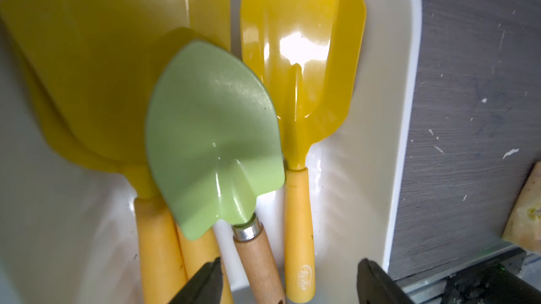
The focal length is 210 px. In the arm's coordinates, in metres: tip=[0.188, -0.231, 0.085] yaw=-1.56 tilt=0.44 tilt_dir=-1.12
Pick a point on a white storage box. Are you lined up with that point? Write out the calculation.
White storage box: at (400, 137)
Spot straight below the gripper: (254, 218)
Gap right in the image ≈ 0.068 m
Gap up in the image ≈ 0.053 m
Image right, in the arm's axes = (cos(yaw), sin(yaw)) = (cos(-1.56), sin(-1.56)) = (0.011, -1.000)
Image up, in the arm's axes = (-sin(yaw), cos(yaw)) = (1.000, 0.011)
Move = gap right × image right + gap up × image up = 0.068 × (0.011, -1.000) + 0.053 × (1.000, 0.011) = (0.054, -0.067) m
Goal = tip + move = (0.188, -0.231) + (0.054, -0.067) = (0.242, -0.298) m
Length of the move = √(0.054² + (-0.067)²) = 0.086 m
Lined up (within 0.02 m)? 0.086 ≥ 0.02, so no
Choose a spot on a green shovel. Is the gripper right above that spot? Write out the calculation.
Green shovel: at (212, 137)
Spot straight below the gripper: (254, 218)
Gap right in the image ≈ -0.021 m
Gap up in the image ≈ 0.054 m
Image right, in the arm's axes = (cos(yaw), sin(yaw)) = (cos(-1.56), sin(-1.56)) = (0.011, -1.000)
Image up, in the arm's axes = (-sin(yaw), cos(yaw)) = (1.000, 0.011)
Move = gap right × image right + gap up × image up = -0.021 × (0.011, -1.000) + 0.054 × (1.000, 0.011) = (0.054, 0.022) m
Goal = tip + move = (0.188, -0.231) + (0.054, 0.022) = (0.242, -0.209) m
Length of the move = √(0.054² + 0.022²) = 0.058 m
Lined up (within 0.02 m)? 0.058 ≥ 0.02, so no
